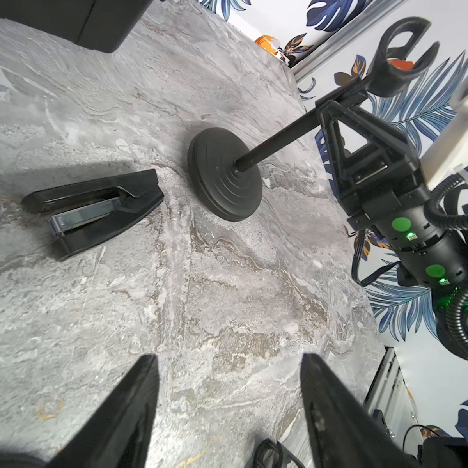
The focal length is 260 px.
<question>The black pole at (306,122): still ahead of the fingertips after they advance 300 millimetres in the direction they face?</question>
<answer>no</answer>
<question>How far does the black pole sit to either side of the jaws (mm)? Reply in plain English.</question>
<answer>Relative to the jaws, the side-to-side position of the black pole is 75 millimetres right.</answer>
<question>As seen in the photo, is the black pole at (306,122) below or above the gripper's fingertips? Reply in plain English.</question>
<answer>The black pole at (306,122) appears above the gripper's fingertips in the photo.</answer>
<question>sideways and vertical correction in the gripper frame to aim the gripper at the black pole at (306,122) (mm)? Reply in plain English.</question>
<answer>The in-plane displacement from the gripper axis to the black pole at (306,122) amounts to 75 millimetres right and 52 millimetres up.</answer>
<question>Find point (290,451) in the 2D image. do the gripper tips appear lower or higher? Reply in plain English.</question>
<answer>The gripper tips are higher in the 2D image.</answer>
